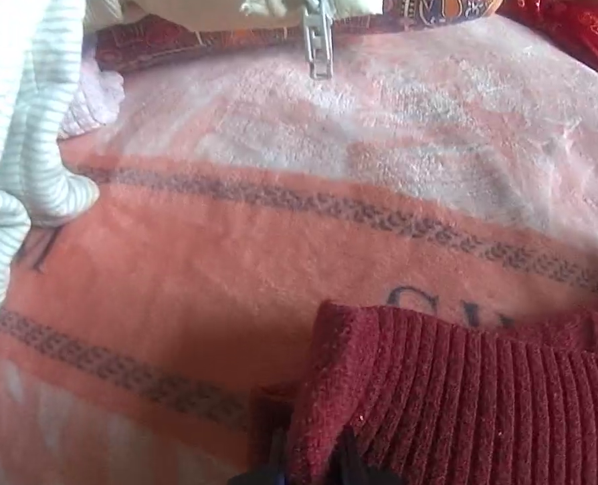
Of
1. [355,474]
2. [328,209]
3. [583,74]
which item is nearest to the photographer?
[355,474]

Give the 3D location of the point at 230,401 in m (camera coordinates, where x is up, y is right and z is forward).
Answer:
(-0.057, -0.025, 0.140)

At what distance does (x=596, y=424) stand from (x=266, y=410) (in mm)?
117

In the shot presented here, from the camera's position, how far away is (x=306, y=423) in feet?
0.329

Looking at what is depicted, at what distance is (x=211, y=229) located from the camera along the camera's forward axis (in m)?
0.190

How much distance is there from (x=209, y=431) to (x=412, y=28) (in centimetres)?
27.0

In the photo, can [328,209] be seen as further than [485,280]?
Yes

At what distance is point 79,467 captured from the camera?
0.126 metres

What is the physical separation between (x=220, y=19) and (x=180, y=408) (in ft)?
0.578

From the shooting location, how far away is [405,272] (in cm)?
17.2

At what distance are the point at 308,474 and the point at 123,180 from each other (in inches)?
7.49

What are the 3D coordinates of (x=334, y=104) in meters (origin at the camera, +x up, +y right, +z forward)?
(0.088, 0.021, 0.248)

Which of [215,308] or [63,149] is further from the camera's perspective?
[63,149]

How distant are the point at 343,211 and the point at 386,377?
90 millimetres

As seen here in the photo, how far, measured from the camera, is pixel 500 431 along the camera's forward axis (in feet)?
0.347

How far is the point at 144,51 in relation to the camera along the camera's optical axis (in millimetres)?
247

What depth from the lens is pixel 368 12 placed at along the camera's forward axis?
177 millimetres

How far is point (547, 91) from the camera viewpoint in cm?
28.7

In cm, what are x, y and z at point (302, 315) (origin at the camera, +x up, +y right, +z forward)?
(-2.9, 0.1, 16.0)

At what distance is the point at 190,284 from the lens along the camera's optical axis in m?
0.172

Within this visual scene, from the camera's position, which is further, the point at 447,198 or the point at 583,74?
the point at 583,74

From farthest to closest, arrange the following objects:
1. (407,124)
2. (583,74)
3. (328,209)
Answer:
1. (583,74)
2. (407,124)
3. (328,209)

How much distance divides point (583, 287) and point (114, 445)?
0.222 m
